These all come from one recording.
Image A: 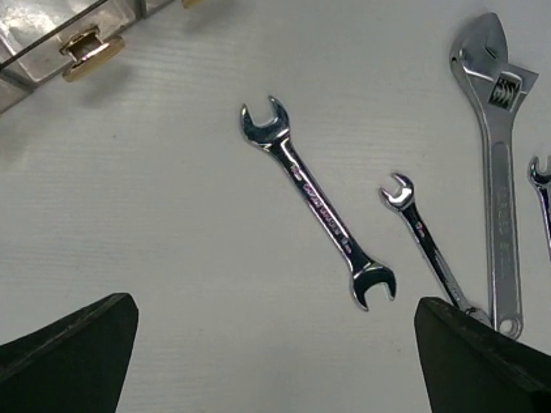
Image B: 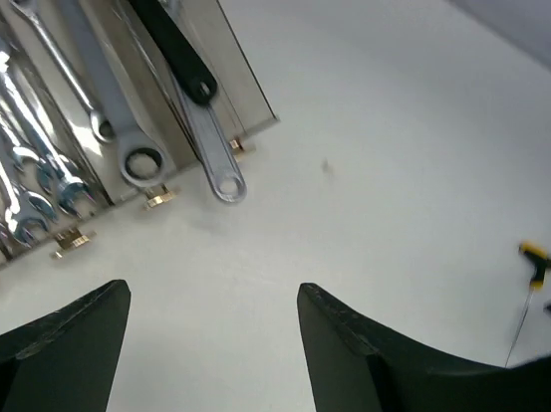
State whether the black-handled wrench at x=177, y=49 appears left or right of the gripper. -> left
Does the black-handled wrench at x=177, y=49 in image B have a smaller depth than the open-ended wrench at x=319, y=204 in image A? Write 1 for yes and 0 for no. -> 1
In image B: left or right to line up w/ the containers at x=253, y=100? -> right
